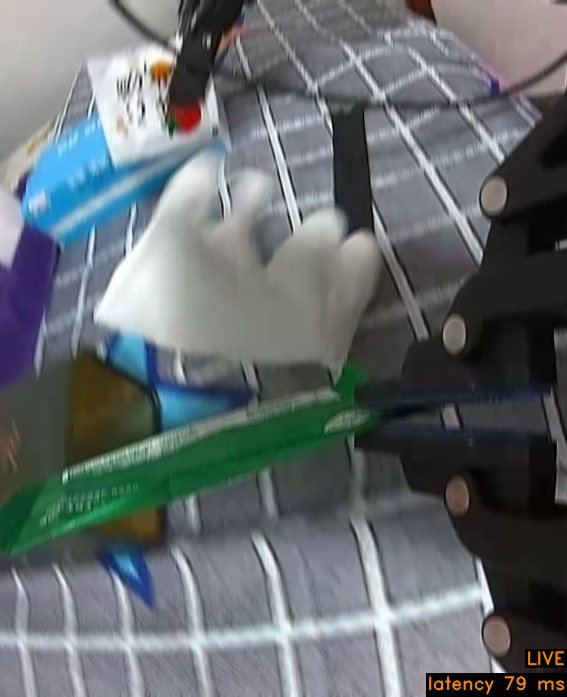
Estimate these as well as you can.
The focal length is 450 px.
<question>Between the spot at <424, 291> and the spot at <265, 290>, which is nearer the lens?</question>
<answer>The spot at <265, 290>.</answer>
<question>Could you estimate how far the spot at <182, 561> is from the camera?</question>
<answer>About 168 mm.</answer>
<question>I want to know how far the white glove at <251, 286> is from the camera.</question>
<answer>About 162 mm.</answer>
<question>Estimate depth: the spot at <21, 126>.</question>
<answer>About 664 mm.</answer>
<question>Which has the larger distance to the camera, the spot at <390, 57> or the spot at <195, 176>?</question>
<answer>The spot at <390, 57>.</answer>
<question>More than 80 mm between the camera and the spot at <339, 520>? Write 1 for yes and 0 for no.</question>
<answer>1</answer>
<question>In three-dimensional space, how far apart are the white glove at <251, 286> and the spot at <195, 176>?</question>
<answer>About 52 mm.</answer>
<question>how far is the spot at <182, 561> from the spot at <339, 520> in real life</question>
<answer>About 72 mm.</answer>
